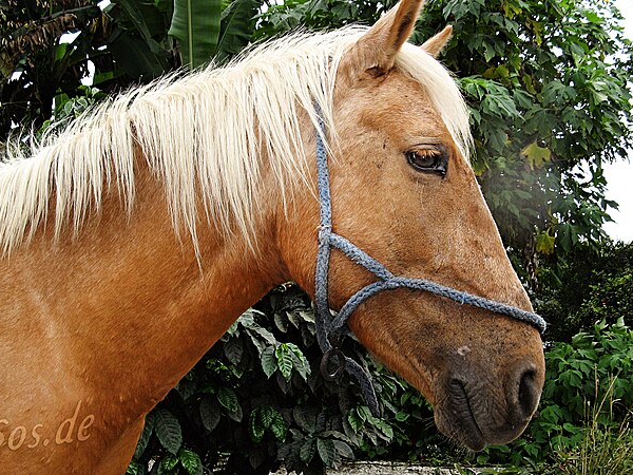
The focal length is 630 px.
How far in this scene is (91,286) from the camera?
142 cm

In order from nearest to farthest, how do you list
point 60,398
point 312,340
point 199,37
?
point 60,398, point 312,340, point 199,37

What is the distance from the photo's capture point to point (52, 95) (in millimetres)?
6554

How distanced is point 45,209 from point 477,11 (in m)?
3.86

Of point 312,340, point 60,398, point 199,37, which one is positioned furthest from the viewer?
point 199,37

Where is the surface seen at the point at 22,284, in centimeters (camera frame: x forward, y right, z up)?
(141, -64, -10)

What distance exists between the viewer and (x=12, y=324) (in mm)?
1359

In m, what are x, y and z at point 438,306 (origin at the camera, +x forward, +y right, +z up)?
(1.30, 0.25, -0.14)

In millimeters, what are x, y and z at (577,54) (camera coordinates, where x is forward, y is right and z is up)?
(5158, 2163, 1516)

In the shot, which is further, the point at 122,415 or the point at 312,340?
the point at 312,340

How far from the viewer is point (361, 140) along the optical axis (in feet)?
4.56

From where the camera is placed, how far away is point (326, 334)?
1.41 metres

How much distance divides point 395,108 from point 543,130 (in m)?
3.94

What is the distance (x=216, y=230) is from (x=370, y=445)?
499 centimetres

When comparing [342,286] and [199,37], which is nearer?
[342,286]

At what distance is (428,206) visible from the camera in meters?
1.33

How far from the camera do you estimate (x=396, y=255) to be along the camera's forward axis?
4.33ft

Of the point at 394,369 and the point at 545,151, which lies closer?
the point at 394,369

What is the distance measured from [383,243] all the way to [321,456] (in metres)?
2.36

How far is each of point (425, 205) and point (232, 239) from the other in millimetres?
437

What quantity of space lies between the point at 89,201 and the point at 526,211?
4.56 m

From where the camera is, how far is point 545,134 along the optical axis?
4.98m

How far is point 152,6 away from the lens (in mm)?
5161
